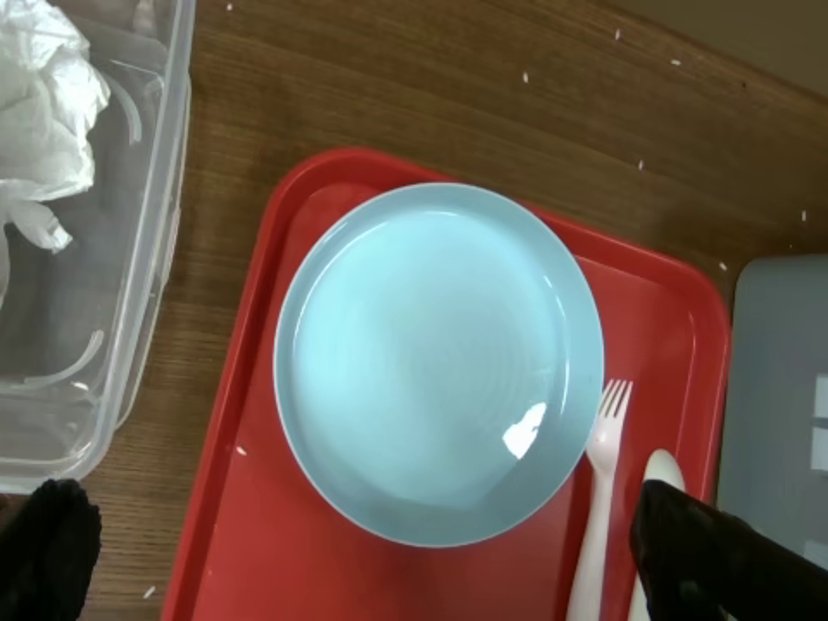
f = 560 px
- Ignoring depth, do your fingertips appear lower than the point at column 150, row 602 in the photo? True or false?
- False
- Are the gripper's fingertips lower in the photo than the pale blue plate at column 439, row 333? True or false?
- True
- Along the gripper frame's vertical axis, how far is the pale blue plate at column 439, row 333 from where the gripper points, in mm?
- 72 millimetres down
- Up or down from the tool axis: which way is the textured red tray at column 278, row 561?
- Down
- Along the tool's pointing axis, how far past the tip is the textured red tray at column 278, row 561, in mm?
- 123 millimetres
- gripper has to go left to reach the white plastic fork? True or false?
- False
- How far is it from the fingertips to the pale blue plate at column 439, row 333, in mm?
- 214 millimetres
